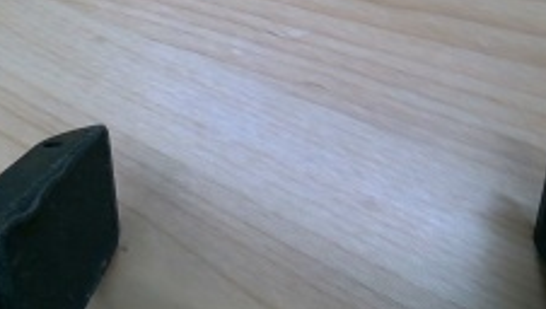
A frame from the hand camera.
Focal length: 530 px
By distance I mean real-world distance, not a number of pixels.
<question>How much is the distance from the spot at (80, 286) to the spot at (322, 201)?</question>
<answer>About 4.7 centimeters.</answer>
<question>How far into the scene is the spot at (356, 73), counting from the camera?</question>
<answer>About 11.7 centimeters.</answer>
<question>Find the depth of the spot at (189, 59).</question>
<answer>About 11.9 centimeters.</answer>
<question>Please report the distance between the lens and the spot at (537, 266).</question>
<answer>About 9.8 centimeters.</answer>
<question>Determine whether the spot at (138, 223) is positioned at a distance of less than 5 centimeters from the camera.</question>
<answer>No.</answer>
